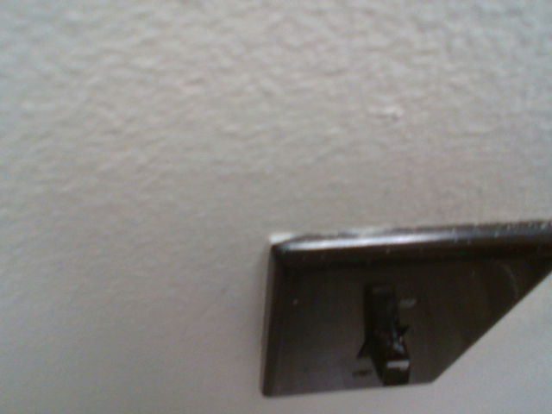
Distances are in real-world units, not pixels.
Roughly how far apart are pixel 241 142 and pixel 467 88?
42 millimetres

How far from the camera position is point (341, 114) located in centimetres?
9.5

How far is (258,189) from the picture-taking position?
0.357 ft

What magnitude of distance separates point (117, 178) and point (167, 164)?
0.035ft

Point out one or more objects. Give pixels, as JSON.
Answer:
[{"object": "switch plate", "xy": [345, 319]}]

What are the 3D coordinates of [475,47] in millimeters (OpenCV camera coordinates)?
(33, -26, 87)

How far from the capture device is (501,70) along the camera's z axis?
0.092 m

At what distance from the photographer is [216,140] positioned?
0.318 ft

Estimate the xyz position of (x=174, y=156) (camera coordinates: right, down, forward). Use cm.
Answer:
(-1.9, -0.9, 9.9)

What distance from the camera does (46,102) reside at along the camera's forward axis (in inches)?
3.44

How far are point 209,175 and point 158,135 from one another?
0.014 meters

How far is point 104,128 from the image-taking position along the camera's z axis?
0.093 m

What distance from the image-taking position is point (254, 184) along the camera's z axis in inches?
4.23

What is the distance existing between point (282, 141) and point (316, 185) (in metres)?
0.015

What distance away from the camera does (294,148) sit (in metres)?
0.101
